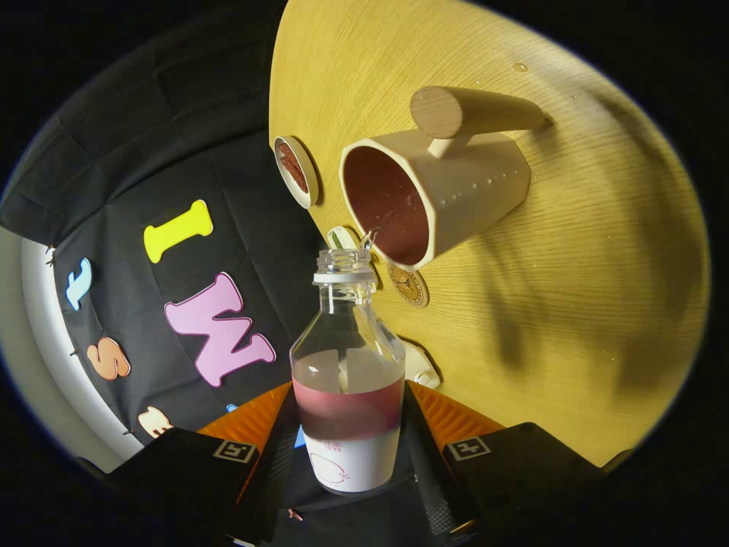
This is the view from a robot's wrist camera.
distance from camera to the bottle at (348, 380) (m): 0.101
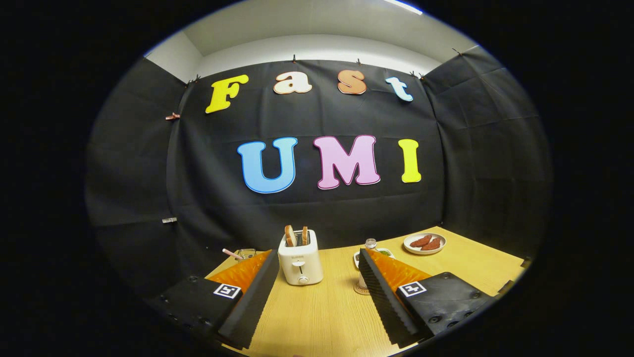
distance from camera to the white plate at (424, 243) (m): 0.573
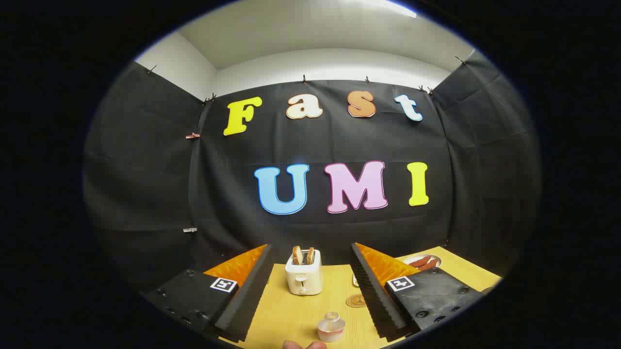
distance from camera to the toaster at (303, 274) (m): 0.437
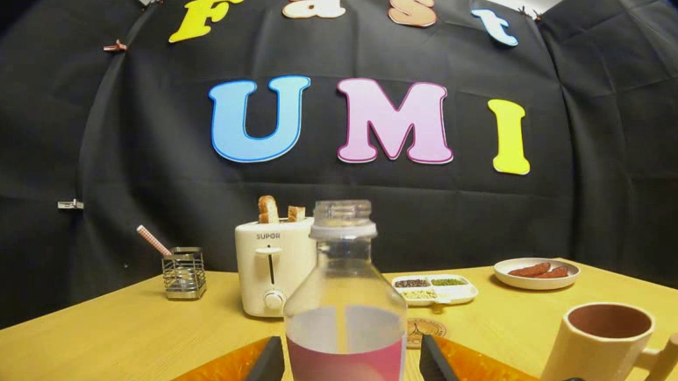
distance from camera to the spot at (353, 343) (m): 0.107
